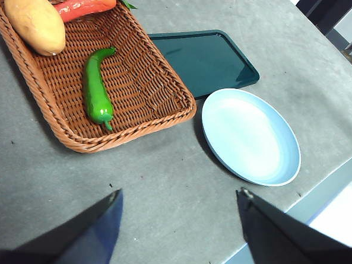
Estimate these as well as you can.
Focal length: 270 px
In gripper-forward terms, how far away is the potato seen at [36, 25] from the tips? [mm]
~251 millimetres

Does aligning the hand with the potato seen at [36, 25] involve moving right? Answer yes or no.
no

